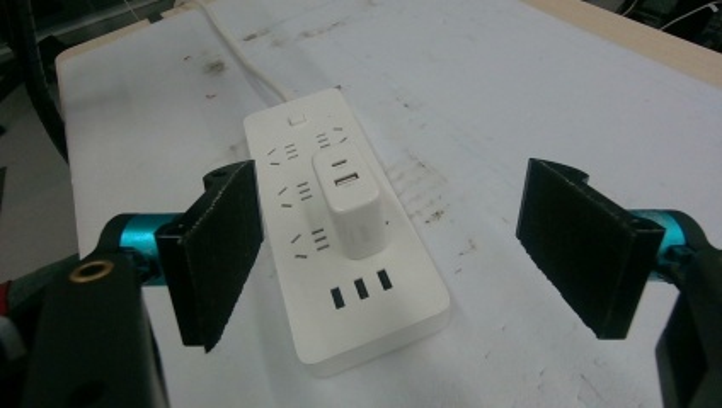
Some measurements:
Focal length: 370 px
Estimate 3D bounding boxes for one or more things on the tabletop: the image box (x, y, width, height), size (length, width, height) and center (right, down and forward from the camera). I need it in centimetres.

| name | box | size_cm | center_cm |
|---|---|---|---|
| white power strip | [245, 88, 205, 288] | [21.1, 8.6, 7.8] | [-2.5, -1.1, 24.3] |

